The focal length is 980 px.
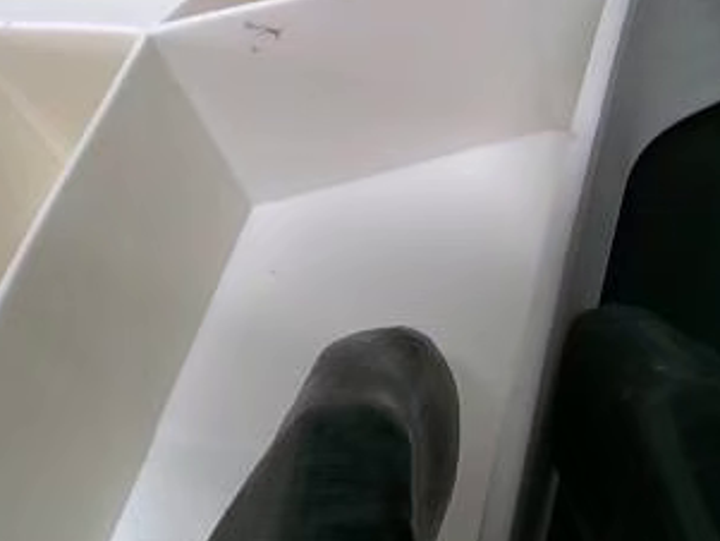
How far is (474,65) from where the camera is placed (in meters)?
0.12

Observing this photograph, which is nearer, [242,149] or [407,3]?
[407,3]

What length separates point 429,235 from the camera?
140 millimetres

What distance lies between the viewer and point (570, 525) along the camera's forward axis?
97 millimetres

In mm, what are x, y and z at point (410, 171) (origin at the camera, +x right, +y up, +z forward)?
(7, 15, 146)

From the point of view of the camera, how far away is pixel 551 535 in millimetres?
97

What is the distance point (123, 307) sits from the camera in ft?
0.43

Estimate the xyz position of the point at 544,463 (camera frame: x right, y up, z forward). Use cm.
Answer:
(1.6, -1.7, 8.6)

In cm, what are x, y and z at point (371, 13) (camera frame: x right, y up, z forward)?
(0.1, 3.0, 11.4)

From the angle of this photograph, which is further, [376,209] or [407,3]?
[376,209]

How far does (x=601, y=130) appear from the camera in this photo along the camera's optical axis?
0.344 feet

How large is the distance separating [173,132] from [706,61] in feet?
0.23

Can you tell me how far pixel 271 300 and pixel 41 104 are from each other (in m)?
0.04

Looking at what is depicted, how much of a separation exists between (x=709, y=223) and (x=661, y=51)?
24 millimetres

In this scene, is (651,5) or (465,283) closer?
(651,5)

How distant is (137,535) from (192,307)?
33 millimetres

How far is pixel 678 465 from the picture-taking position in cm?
6.6

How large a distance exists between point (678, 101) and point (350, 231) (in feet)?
0.17

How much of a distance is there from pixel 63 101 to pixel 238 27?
0.03m

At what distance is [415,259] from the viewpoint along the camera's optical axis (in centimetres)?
13.9

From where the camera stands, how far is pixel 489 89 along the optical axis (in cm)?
12.1
